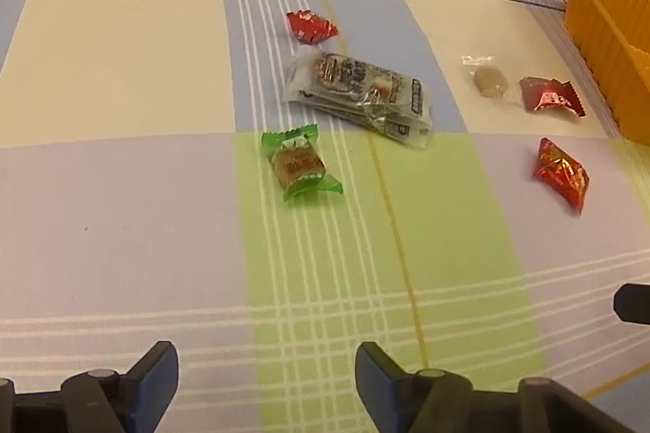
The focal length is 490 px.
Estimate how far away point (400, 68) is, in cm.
30.6
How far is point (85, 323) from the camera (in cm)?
20.0
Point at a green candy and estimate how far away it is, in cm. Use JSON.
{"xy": [298, 162], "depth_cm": 23.9}
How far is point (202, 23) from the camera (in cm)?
30.1
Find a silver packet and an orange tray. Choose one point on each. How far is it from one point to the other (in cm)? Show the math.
Silver packet: at (362, 92), depth ≈ 25.9 cm
Orange tray: at (599, 30), depth ≈ 31.7 cm
Difference in the image plane ≈ 24.9 cm
Depth difference = 31.7 − 25.9 = 5.8 cm
Distance = √(difference in the image plane² + depth difference²) = √(24.9² + 5.8²) = 25.6 cm
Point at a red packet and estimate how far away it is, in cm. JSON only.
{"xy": [549, 96], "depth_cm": 30.2}
